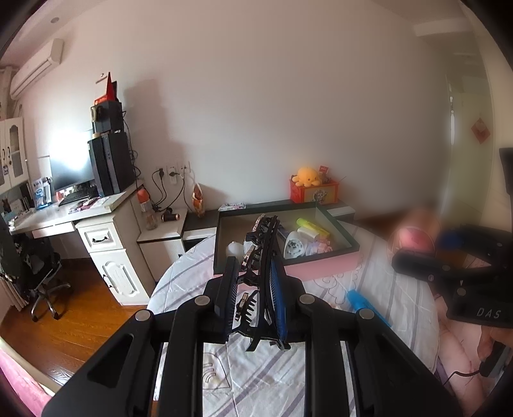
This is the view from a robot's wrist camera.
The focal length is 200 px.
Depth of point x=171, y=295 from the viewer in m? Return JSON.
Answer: {"result_m": 0.33}
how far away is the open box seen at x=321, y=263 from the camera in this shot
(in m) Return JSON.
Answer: {"result_m": 0.34}
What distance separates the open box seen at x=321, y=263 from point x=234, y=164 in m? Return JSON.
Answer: {"result_m": 1.17}
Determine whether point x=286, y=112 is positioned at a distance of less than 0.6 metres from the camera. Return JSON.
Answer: {"result": false}
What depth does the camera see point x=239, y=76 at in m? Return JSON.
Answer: {"result_m": 1.16}
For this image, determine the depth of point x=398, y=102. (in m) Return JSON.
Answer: {"result_m": 1.38}
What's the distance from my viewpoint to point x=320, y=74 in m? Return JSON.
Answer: {"result_m": 1.22}
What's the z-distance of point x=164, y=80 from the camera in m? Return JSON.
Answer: {"result_m": 1.07}
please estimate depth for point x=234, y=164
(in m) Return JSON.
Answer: {"result_m": 1.40}
